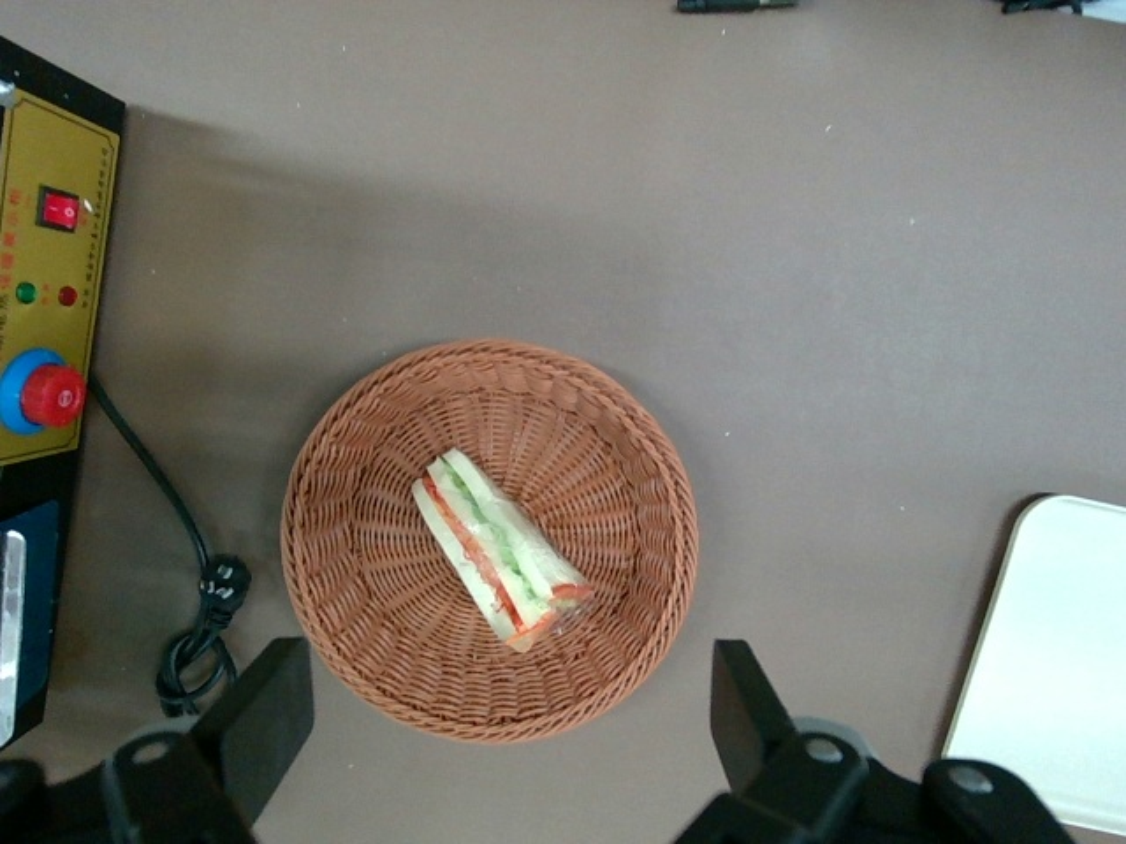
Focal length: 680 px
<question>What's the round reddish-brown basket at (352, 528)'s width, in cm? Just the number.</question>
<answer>29.1</answer>
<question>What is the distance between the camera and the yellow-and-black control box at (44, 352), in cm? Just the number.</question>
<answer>44.8</answer>
